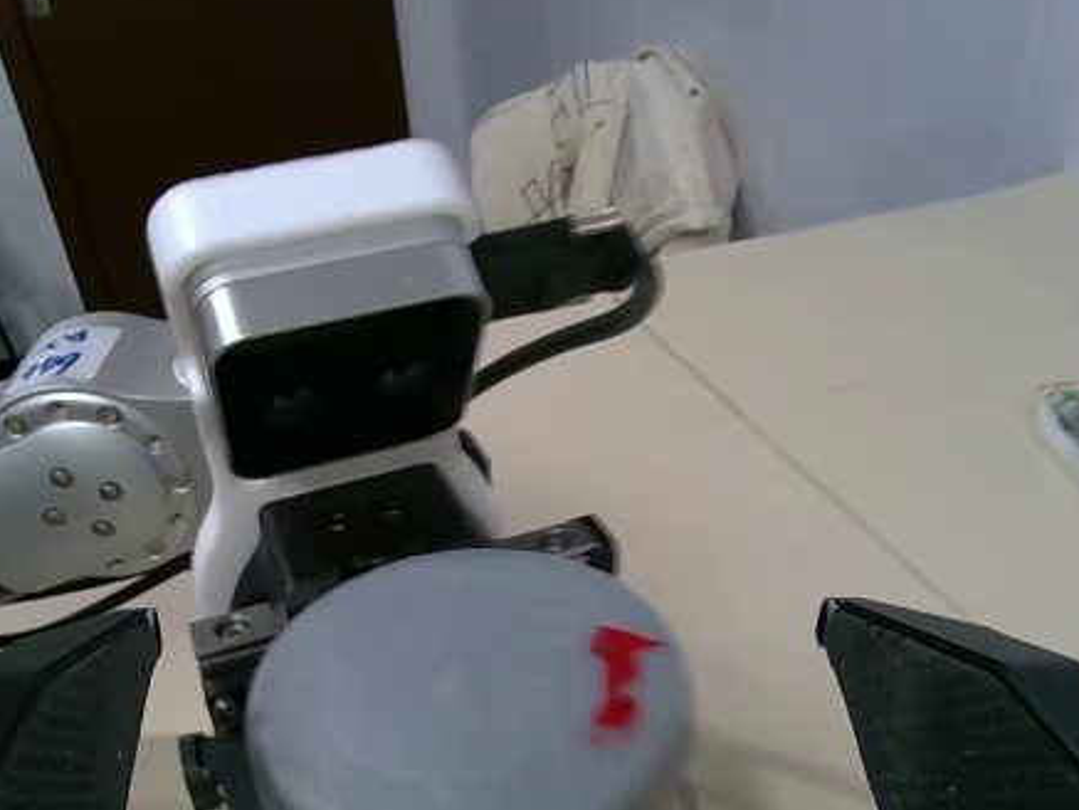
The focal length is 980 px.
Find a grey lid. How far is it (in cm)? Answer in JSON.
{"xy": [445, 764], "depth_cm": 8.8}
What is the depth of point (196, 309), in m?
0.134
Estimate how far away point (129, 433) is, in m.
0.226
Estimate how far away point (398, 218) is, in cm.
13.5
